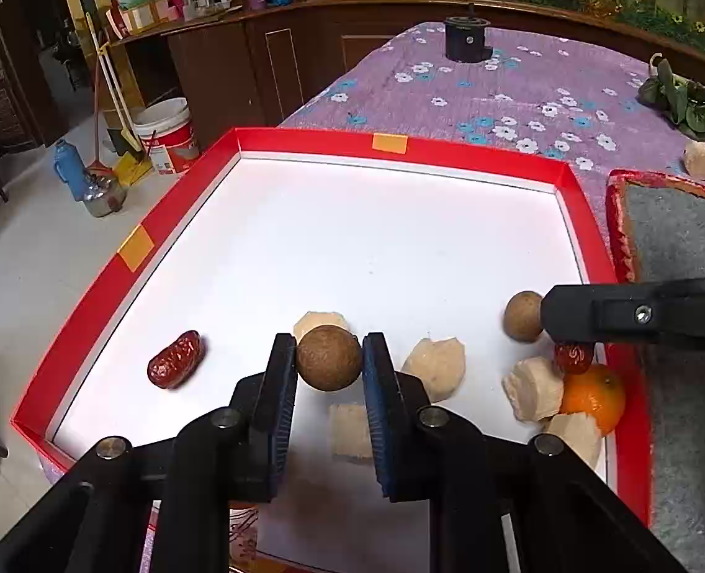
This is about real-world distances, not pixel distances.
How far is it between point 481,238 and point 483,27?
0.406m

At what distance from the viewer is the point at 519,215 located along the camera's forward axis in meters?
0.232

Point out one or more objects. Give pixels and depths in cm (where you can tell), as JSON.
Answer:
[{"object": "red-rimmed white tray", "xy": [397, 146], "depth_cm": 26.0}, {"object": "purple floral cloth", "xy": [502, 87], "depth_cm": 39.3}, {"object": "round brown fruit", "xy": [330, 357], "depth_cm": 11.3}, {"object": "leafy plant", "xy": [682, 100]}, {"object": "black holder", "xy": [465, 38], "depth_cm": 43.4}, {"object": "red date", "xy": [572, 356], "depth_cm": 11.5}]

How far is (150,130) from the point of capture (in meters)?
1.545

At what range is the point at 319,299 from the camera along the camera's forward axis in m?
0.195

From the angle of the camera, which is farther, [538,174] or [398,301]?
[538,174]

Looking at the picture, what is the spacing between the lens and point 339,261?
0.213 meters

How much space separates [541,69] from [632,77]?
7.85 inches

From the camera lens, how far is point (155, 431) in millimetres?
146

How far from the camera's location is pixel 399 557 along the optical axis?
114 mm

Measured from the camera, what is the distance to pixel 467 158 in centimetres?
25.5

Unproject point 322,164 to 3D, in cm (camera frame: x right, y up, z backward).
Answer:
(-2.2, 9.1, -27.8)

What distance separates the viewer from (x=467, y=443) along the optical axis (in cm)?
7.1

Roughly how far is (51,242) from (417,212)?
6.764 feet

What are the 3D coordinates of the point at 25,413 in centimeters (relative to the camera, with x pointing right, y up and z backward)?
(-14.9, -6.5, -12.2)

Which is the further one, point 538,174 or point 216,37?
point 216,37

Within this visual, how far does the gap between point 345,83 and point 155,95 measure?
74.02 inches

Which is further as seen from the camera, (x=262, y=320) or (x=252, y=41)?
(x=252, y=41)
